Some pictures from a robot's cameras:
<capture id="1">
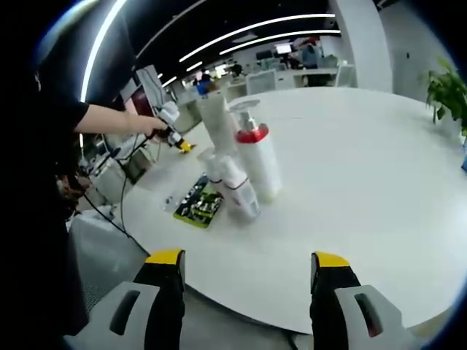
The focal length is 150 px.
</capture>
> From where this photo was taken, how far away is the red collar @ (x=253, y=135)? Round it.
19 cm.
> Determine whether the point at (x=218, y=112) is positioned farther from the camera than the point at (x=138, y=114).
No.
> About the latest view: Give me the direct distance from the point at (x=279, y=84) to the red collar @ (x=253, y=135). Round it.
225 cm.
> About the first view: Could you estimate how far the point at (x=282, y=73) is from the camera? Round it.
211 cm.
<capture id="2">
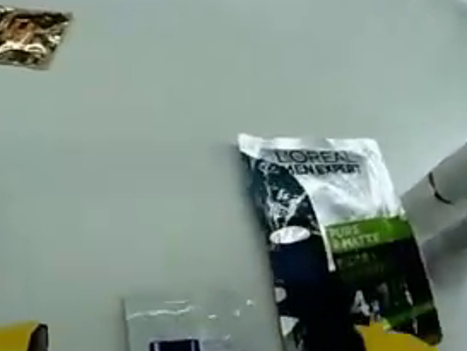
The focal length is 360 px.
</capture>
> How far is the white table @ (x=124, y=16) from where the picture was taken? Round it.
25 cm.
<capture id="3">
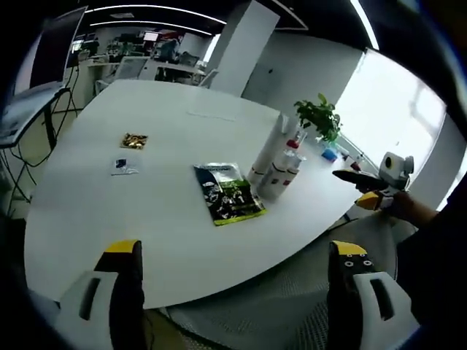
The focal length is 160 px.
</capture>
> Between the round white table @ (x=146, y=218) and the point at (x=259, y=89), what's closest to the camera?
The round white table @ (x=146, y=218).
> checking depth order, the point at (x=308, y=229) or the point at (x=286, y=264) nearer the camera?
The point at (x=286, y=264).
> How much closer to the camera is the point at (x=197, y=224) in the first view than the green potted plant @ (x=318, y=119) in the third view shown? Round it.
64 cm.
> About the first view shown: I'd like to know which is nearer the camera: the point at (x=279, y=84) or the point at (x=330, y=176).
The point at (x=330, y=176).
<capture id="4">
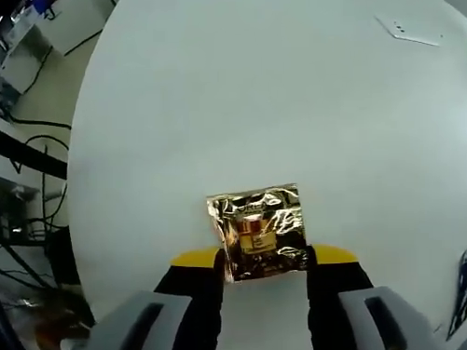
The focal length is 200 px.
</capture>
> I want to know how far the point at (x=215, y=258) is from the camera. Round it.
10 cm.
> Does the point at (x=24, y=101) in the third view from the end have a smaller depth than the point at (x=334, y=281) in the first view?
No.
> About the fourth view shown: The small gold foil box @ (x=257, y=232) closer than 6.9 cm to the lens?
No.
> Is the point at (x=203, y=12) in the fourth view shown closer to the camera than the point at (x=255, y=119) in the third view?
Yes.
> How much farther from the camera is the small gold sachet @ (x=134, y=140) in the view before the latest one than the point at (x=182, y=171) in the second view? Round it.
12 cm.
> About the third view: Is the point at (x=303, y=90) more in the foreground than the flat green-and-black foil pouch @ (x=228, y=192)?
No.
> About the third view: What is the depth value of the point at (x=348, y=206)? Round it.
51 cm.
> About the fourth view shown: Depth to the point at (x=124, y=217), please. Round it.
14 cm.
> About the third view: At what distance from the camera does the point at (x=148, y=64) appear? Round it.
150 cm.
